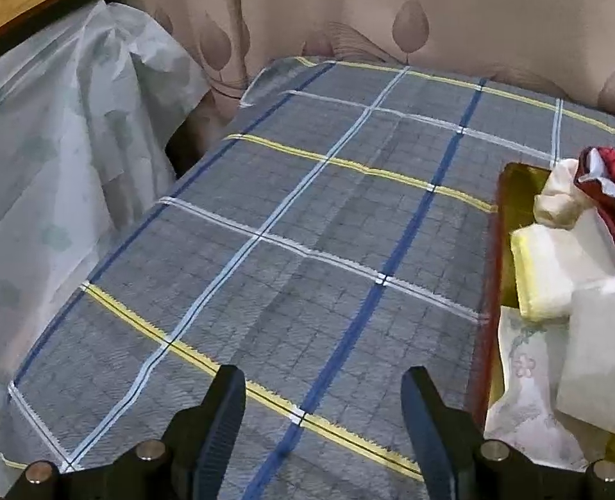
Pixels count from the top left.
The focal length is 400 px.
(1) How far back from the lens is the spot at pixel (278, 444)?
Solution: The depth is 20.1 cm.
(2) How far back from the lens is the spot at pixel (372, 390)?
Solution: The depth is 21.7 cm.
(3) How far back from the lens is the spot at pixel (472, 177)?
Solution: The depth is 33.2 cm.
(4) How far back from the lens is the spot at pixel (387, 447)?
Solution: The depth is 19.4 cm.
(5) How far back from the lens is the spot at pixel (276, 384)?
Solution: The depth is 22.6 cm.
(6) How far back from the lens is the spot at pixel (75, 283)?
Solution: The depth is 64.2 cm.
